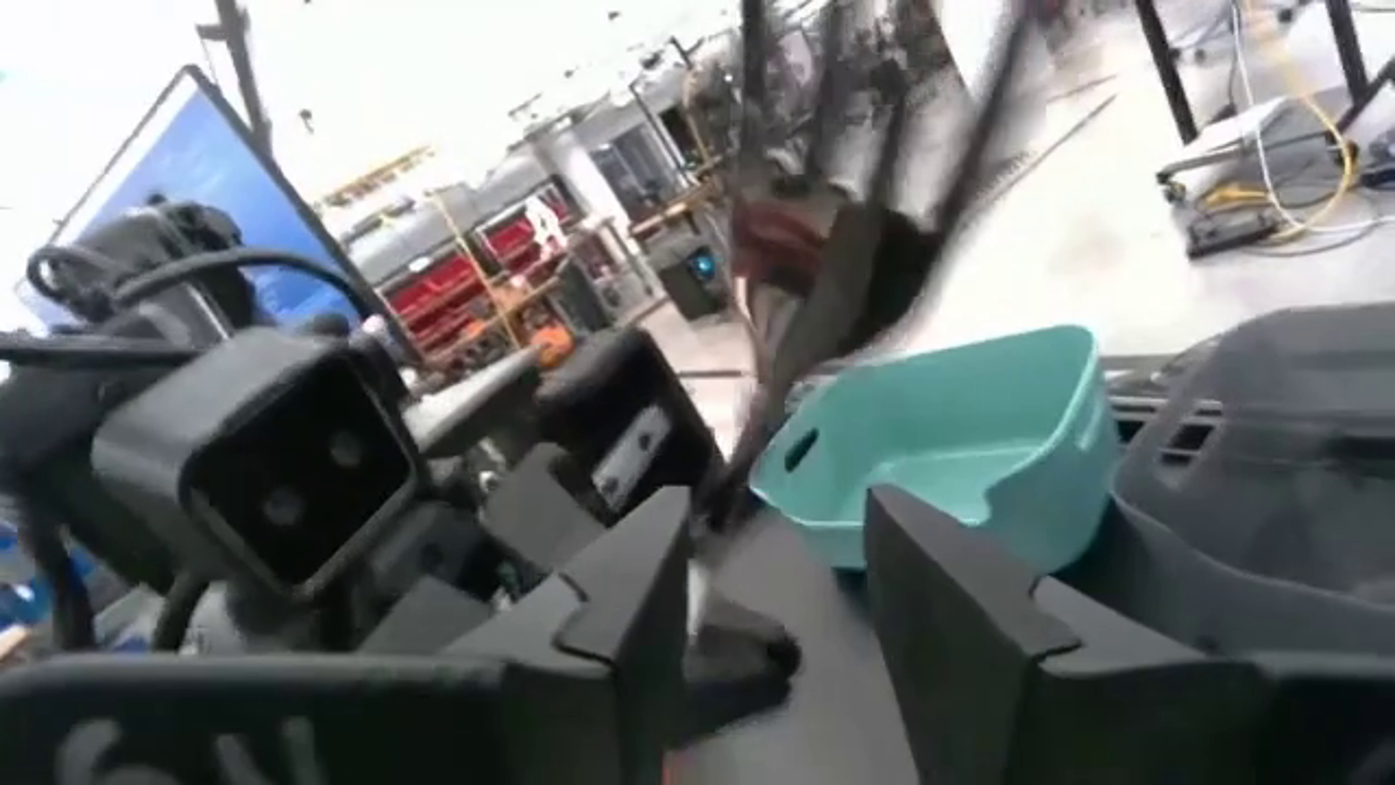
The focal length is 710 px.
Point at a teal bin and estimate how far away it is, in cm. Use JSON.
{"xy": [971, 424], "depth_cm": 48.9}
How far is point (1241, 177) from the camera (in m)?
2.42
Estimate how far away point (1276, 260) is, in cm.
200.7
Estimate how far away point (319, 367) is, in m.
0.16
